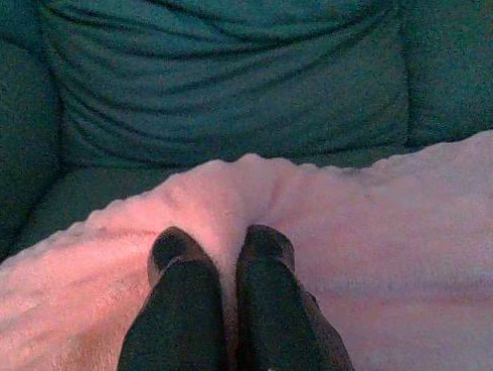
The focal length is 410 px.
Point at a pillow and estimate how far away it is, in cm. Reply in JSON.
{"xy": [183, 75], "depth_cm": 48.1}
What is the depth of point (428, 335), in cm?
9.6
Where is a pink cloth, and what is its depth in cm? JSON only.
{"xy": [416, 333], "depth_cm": 9.7}
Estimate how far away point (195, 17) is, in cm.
46.6
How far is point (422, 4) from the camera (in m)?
0.539
